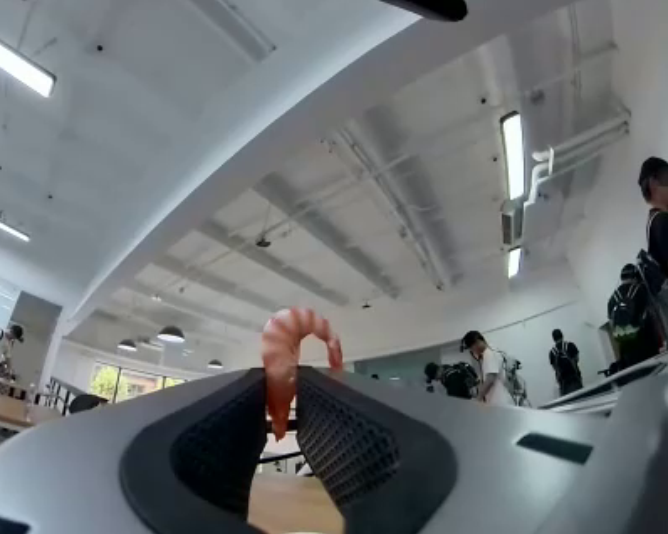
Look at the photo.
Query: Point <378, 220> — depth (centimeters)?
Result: Maybe 403.6 cm.
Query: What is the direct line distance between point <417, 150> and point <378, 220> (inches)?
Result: Somewhere around 57.4 in.
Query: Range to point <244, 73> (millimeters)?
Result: It's about 1840 mm away.
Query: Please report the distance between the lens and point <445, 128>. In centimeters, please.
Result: About 249.0 cm from the camera.
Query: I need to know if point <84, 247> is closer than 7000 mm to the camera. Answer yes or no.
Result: yes
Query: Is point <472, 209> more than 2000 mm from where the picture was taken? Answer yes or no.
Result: yes
